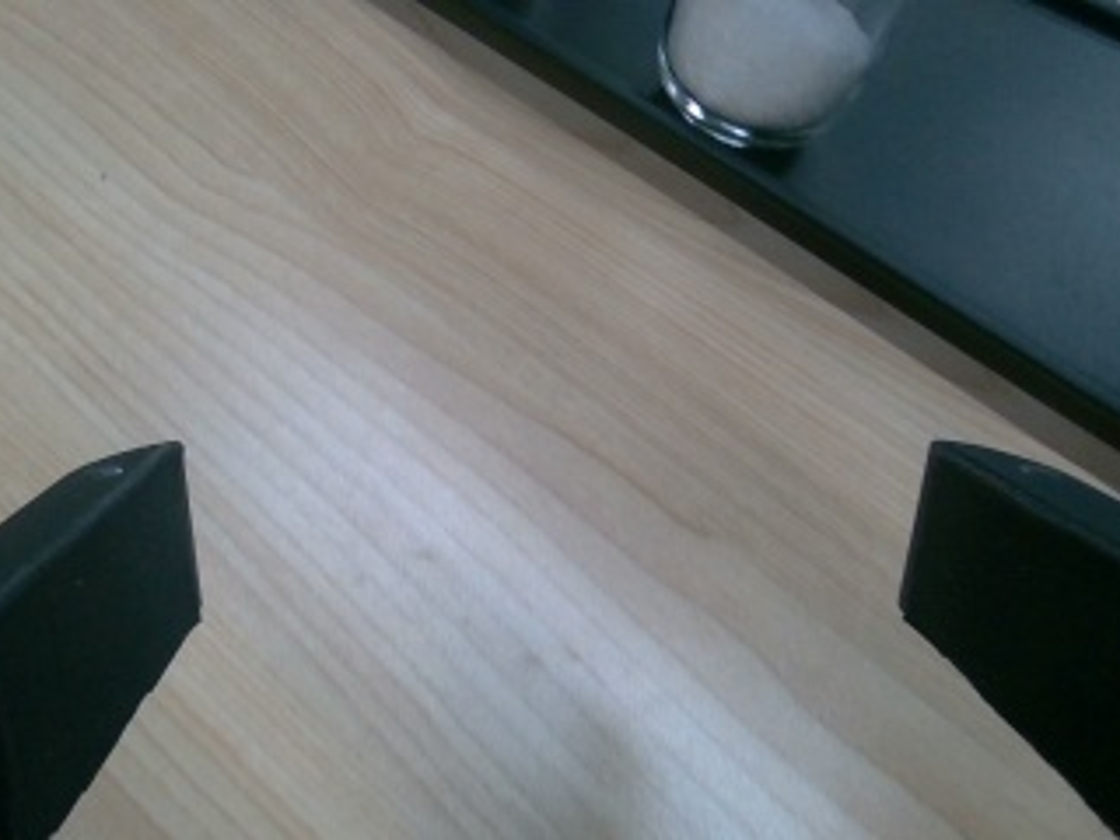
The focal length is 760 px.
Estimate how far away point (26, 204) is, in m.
0.204
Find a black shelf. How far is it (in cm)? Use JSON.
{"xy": [1076, 194], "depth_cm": 23.4}
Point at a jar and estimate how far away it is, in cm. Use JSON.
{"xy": [768, 61], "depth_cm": 19.9}
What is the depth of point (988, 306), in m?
0.204
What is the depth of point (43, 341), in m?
0.183
